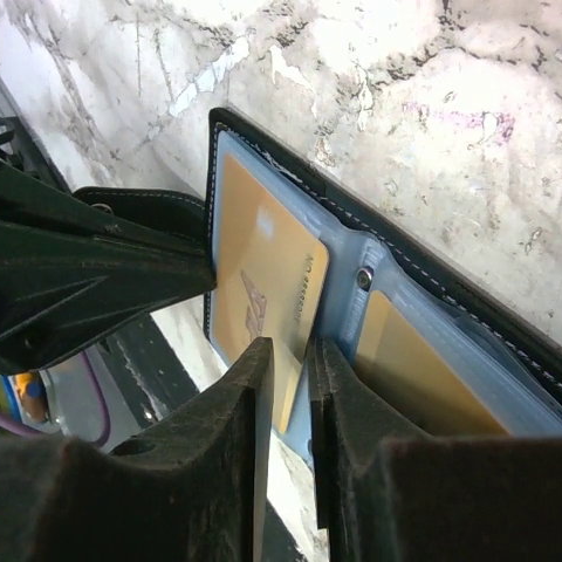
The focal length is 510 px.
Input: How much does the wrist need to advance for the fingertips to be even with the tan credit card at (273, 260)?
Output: Roughly 2.0 centimetres ahead of the tips.
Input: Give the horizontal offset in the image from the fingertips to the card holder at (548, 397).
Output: Probably 4.9 centimetres right.
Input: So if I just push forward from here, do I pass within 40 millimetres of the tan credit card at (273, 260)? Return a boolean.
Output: True
